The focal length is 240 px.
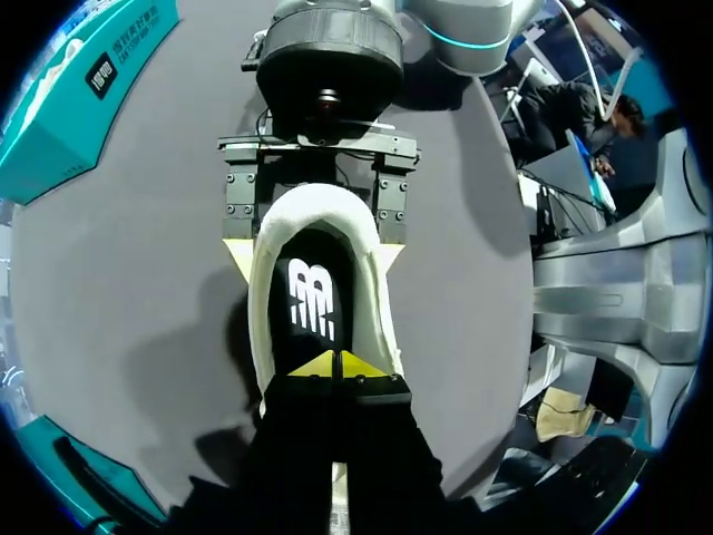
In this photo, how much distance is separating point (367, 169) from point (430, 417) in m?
0.29

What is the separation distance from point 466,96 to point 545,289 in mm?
516

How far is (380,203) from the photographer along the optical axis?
0.15 meters

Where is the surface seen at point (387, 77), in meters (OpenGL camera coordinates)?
(0.016, 0.078, -0.073)

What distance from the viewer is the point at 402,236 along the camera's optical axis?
156mm

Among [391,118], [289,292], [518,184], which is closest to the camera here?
[289,292]

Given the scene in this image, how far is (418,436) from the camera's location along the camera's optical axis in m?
0.06

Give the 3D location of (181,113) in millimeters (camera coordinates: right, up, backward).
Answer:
(-194, 178, -176)

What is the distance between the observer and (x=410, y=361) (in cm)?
22.3

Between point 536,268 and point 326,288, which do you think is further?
point 536,268

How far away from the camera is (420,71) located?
0.27 meters

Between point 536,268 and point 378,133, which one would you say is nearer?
point 378,133

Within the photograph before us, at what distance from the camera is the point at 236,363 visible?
18.1cm

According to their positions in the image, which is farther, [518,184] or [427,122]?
[518,184]

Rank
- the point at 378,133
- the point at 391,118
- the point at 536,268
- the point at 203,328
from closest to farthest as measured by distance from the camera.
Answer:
1. the point at 378,133
2. the point at 203,328
3. the point at 391,118
4. the point at 536,268

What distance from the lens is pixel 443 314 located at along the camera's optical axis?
9.29 inches

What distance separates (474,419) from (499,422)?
0.260ft

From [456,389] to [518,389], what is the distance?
157 mm

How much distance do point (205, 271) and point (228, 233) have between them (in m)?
0.07

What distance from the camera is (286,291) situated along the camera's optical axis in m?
0.15

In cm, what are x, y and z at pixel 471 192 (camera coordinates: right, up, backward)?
(15.6, 9.5, -26.0)

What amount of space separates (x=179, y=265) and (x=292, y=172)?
0.14 meters

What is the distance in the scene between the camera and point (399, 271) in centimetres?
22.6
